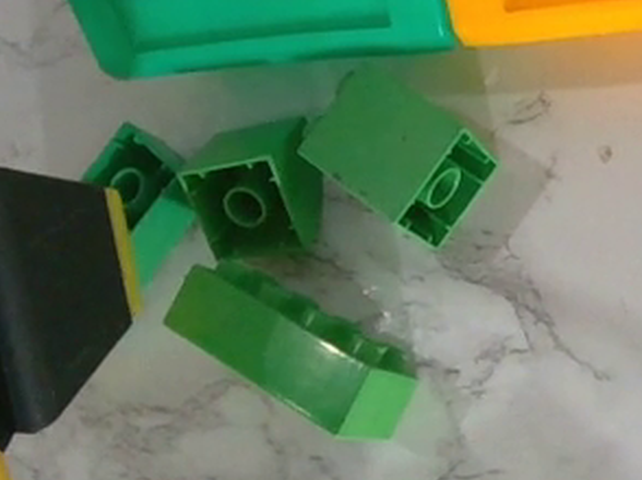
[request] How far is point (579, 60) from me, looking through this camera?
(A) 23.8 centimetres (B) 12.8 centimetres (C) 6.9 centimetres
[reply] (A)
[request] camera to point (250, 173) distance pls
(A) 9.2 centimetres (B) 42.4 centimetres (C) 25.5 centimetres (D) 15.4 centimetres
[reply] (C)
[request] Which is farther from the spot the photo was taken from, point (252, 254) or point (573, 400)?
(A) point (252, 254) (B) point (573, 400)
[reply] (A)
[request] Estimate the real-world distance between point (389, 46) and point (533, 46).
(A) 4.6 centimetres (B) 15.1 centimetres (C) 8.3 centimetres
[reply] (A)
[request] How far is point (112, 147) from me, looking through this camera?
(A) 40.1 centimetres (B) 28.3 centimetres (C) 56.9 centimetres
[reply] (B)
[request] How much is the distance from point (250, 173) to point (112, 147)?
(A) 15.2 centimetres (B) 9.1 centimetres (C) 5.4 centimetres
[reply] (C)
